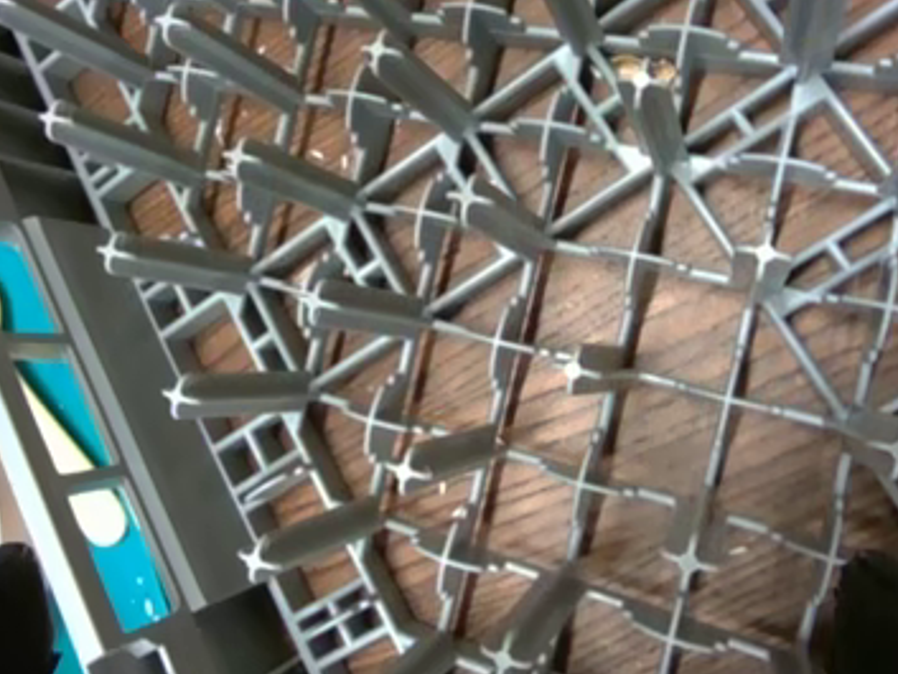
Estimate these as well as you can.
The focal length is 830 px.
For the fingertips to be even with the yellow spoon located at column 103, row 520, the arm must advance 20 centimeters.
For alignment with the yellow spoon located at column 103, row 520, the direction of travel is left.
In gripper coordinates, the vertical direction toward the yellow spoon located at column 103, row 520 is down.
